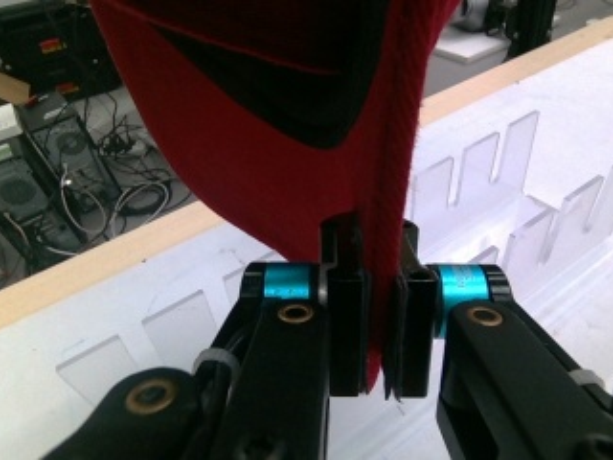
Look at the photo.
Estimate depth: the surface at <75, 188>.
145.1 cm
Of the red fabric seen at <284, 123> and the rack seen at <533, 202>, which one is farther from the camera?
the rack
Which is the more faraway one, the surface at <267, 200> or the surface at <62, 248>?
the surface at <62, 248>
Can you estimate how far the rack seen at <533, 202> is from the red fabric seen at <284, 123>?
23.9 cm
